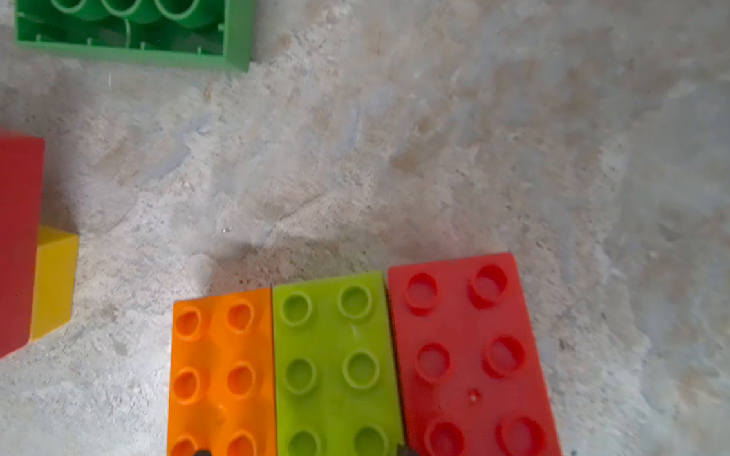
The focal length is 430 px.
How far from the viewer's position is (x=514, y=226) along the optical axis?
0.138m

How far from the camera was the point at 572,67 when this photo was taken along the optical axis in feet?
0.425

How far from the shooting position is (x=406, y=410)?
105 mm

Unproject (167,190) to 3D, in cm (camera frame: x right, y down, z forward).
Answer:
(-6.8, -1.2, 14.0)

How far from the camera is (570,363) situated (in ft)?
0.471

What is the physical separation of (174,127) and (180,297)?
0.181ft

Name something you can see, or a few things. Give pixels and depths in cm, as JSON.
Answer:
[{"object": "yellow brick", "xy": [55, 280], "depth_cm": 13.5}]

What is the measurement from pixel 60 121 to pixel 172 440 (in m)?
0.107

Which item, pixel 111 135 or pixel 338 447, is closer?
pixel 338 447

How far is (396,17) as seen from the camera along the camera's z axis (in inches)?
5.07

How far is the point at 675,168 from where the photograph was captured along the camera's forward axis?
5.25 inches

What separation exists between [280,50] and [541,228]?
0.093 metres

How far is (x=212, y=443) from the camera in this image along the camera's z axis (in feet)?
0.354

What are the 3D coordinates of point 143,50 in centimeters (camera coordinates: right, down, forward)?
(-6.0, -4.5, 10.8)

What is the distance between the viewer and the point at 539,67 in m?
0.130

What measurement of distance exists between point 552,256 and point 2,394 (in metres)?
0.211
